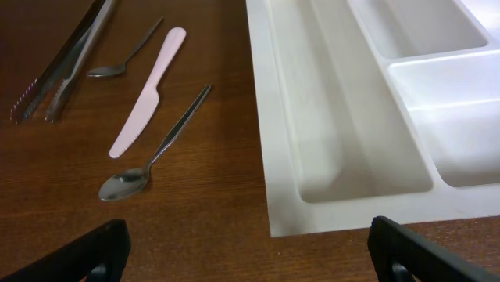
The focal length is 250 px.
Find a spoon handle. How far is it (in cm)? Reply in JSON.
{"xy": [176, 130], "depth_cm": 23.5}
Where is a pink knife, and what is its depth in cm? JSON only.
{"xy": [148, 100], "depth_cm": 25.6}
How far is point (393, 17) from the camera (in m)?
0.28
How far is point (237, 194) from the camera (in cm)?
19.7
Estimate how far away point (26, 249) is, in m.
0.19
